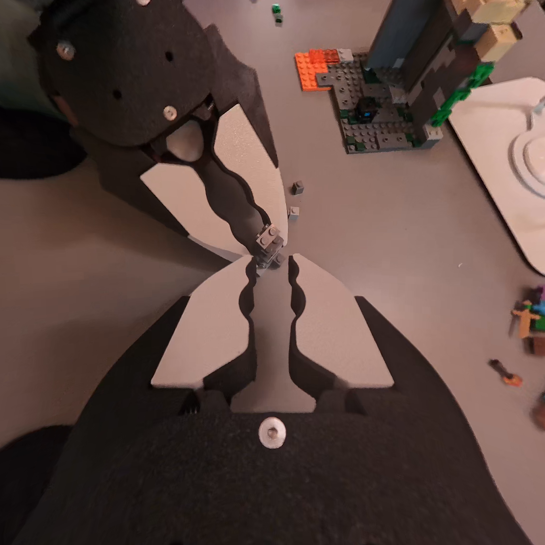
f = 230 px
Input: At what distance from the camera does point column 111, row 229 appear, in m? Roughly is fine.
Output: 0.19 m.
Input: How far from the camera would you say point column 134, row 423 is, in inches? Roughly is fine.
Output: 2 in.
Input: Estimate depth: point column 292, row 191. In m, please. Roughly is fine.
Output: 0.22 m.
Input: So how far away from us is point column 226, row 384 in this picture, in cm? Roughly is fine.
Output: 7 cm.
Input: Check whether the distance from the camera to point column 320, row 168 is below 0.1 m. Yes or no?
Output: No.
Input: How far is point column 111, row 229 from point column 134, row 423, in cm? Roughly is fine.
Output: 18 cm.
